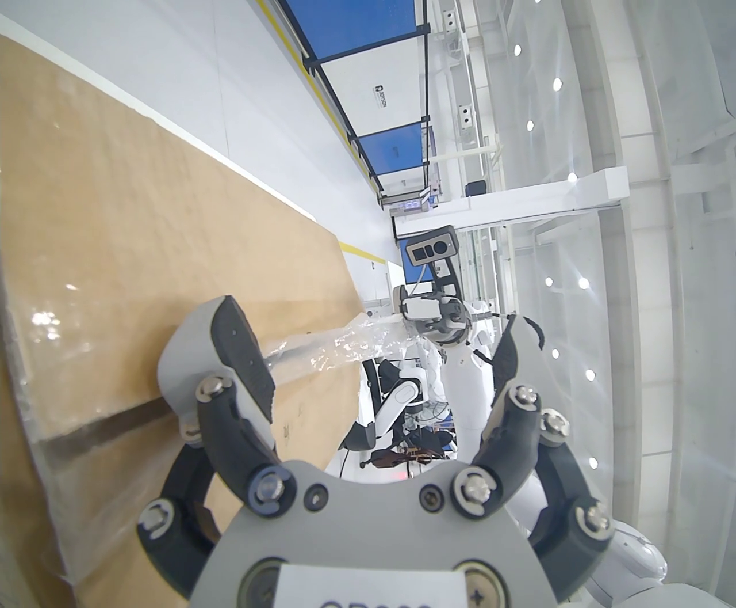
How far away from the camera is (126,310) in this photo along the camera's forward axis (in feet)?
0.311

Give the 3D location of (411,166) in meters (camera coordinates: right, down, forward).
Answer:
(0.682, -2.565, 5.048)

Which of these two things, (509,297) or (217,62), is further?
(509,297)

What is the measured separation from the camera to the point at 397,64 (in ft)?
8.734

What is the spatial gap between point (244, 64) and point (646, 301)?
654.2 cm

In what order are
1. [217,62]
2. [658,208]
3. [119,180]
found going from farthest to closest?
1. [658,208]
2. [217,62]
3. [119,180]

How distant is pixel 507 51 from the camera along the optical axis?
5.782m

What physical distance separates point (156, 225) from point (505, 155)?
7827mm

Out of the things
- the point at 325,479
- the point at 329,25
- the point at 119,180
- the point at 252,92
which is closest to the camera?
the point at 325,479

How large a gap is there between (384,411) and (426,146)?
166.12 inches

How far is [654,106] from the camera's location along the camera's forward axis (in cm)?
445.6

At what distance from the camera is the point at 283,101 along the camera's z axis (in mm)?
2052

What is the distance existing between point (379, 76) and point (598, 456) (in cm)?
779.3

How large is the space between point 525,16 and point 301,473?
8.765 metres

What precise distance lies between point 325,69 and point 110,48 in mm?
2382

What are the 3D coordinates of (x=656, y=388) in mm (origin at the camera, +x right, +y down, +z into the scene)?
(4974, 1495, 4494)

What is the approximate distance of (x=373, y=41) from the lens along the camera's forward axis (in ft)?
7.766

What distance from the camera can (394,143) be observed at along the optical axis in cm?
418.1

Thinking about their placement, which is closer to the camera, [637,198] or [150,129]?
[150,129]

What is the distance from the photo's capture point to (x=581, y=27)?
4.706 metres

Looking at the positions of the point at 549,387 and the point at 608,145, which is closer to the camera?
the point at 549,387

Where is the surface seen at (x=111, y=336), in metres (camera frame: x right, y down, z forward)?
(-0.090, 0.011, 0.089)

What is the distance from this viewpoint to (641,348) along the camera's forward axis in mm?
4598
